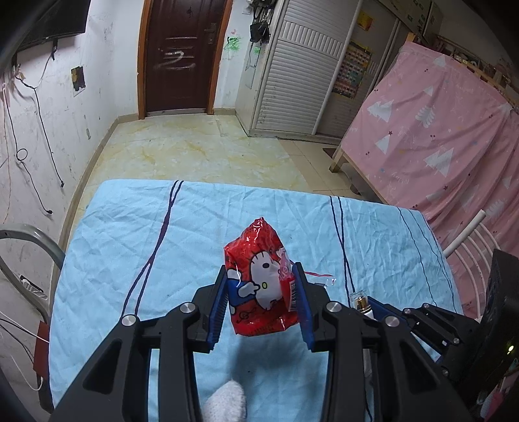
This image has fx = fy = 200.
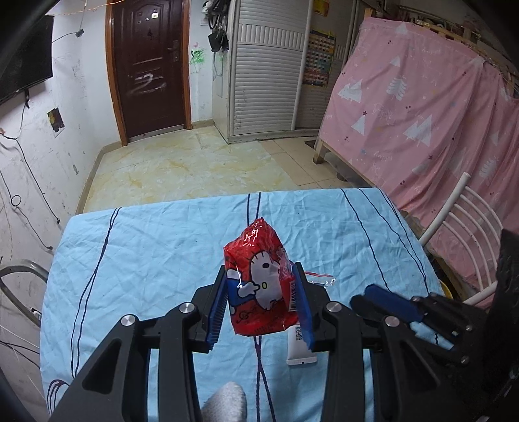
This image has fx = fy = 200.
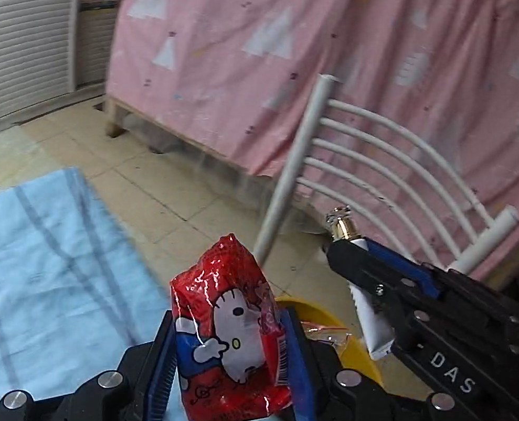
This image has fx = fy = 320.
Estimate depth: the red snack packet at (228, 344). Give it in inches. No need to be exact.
4
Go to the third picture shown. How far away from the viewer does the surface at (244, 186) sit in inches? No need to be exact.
53
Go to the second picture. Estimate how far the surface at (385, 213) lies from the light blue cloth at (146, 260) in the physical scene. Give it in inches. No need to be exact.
14
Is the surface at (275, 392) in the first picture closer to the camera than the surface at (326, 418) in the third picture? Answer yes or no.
No.
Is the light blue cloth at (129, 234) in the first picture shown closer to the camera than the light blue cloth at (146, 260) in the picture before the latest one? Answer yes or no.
Yes.
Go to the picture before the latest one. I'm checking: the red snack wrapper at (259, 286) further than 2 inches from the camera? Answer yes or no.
Yes.
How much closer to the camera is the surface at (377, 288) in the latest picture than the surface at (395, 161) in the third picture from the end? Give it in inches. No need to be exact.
40
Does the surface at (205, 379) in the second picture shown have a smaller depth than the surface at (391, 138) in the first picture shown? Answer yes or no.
Yes.
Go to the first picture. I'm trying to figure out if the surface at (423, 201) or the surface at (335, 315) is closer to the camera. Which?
surface at (335, 315)
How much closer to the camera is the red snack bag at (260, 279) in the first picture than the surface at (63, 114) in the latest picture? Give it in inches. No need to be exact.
64
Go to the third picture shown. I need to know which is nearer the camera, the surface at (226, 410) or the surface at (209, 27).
surface at (226, 410)
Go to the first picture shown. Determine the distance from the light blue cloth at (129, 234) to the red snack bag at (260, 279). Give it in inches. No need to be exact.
6
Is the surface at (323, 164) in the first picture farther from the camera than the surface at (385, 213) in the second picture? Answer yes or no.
Yes.
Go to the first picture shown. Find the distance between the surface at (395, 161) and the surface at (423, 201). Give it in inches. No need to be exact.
14
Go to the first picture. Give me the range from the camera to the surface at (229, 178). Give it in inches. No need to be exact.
55
